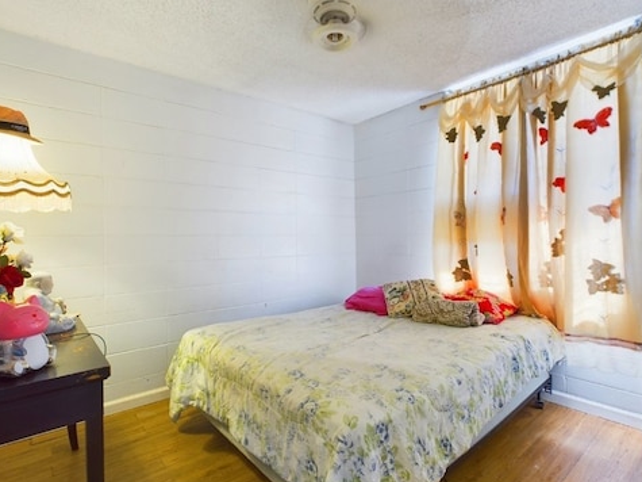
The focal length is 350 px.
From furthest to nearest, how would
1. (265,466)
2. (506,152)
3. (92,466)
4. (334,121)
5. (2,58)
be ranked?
(334,121) > (506,152) > (2,58) > (265,466) > (92,466)

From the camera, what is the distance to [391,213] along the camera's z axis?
133 inches

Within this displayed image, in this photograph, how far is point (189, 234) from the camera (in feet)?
8.55

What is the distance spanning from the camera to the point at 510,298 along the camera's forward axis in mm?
2496

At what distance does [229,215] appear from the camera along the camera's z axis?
2.80m

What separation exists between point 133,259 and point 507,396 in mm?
2354

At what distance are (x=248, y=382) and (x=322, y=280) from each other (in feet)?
6.37

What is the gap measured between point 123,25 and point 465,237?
104 inches

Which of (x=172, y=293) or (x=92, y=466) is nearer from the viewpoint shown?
(x=92, y=466)

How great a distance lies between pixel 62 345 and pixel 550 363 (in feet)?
8.22

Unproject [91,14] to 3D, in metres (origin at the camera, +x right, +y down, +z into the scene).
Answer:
(-1.23, -1.21, 1.82)

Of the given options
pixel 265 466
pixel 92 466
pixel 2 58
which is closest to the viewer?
pixel 92 466

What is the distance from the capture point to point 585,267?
215cm

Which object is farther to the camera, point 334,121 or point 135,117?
point 334,121

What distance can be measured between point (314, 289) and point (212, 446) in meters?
1.69

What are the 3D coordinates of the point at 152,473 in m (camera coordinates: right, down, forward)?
(-0.83, 1.13, 1.70)

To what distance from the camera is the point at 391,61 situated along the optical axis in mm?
2407

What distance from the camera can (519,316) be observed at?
7.87 ft

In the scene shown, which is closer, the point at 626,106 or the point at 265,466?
the point at 265,466

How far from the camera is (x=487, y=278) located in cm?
260

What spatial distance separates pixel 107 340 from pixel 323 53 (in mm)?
2341

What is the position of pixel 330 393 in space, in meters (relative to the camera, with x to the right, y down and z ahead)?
(0.03, 0.56, 1.31)

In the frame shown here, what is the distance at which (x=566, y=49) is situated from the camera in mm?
2297
